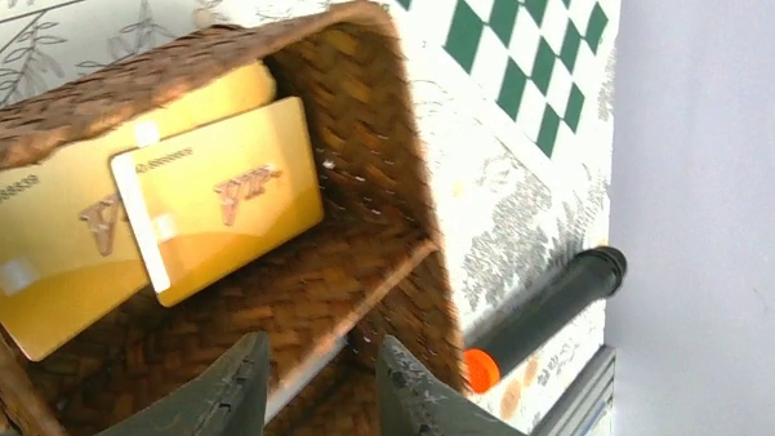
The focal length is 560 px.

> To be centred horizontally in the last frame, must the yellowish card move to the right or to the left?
right
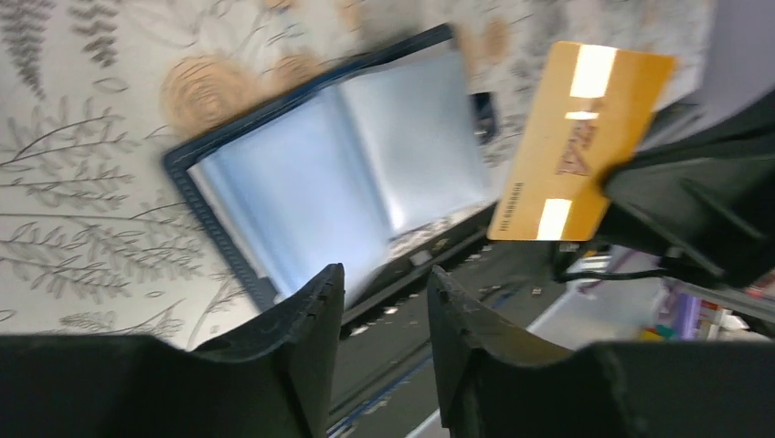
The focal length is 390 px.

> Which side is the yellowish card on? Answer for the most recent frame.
right
